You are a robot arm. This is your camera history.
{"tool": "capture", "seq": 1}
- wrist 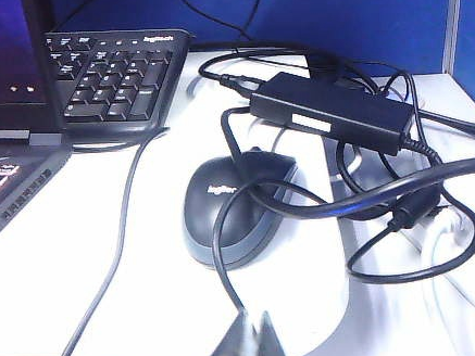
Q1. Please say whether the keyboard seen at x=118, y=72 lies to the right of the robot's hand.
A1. Nope.

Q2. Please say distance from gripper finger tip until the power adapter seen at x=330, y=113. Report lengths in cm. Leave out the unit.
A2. 30

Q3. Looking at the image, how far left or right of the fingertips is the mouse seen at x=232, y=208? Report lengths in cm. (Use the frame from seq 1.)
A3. 3 left

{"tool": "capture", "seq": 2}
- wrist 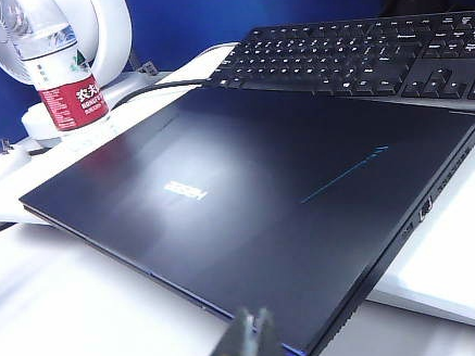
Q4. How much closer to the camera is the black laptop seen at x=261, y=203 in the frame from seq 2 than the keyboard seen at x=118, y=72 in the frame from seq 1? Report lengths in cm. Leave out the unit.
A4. 10

